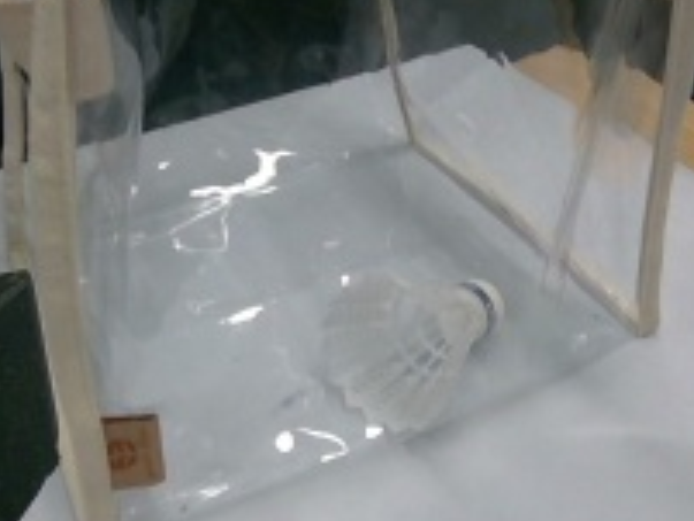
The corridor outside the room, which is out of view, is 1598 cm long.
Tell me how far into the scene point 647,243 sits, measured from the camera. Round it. 30 centimetres
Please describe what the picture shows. The picture shows a white shuttlecock inside a clear plastic bag with beige trim and a small brown tag, resting on a white surface.
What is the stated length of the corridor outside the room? 1598 cm
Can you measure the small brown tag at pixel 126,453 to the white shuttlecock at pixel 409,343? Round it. 14 centimetres
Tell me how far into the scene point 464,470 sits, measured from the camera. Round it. 28 centimetres
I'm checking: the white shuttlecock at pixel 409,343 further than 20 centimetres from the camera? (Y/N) Y
